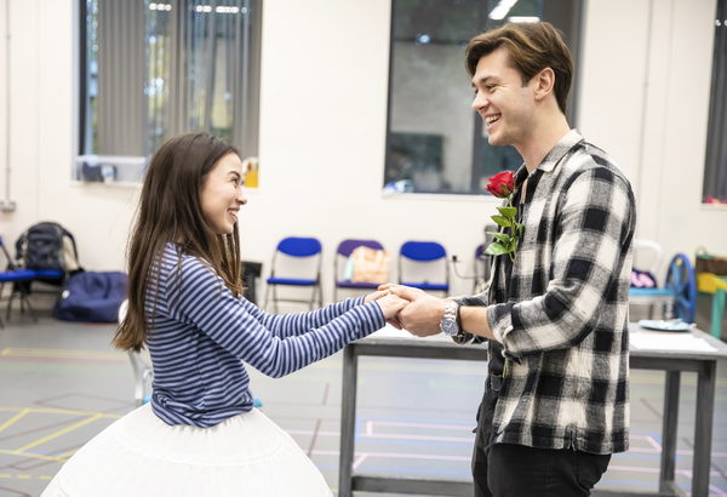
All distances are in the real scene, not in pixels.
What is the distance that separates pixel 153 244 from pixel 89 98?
21.1 feet

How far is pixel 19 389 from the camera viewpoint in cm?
401

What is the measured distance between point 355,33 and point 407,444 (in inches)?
183

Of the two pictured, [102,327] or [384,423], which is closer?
[384,423]

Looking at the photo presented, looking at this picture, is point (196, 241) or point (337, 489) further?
point (337, 489)

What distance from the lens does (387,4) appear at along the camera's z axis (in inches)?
259

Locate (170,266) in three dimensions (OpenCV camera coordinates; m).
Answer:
(-0.42, 0.04, 1.37)

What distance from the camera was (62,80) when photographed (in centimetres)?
678

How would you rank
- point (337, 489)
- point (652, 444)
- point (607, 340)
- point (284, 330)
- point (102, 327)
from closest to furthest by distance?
point (607, 340), point (284, 330), point (337, 489), point (652, 444), point (102, 327)

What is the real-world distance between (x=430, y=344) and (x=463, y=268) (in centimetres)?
444

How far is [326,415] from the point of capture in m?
3.75

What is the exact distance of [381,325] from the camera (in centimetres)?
148

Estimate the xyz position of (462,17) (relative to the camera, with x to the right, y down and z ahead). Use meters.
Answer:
(1.13, -2.63, 7.17)

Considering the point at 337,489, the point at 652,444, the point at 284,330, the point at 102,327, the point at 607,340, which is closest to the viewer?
the point at 607,340

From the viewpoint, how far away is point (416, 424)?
12.0 feet

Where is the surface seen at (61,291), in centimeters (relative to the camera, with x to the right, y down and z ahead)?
(-317, 45, 660)

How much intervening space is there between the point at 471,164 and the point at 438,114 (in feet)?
2.31

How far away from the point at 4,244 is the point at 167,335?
6.43m

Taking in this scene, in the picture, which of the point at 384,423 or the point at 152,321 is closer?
the point at 152,321

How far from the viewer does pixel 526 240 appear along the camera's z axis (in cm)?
138

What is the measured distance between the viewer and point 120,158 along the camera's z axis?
7.00 metres

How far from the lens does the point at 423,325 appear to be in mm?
1533

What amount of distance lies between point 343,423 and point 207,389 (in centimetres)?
121
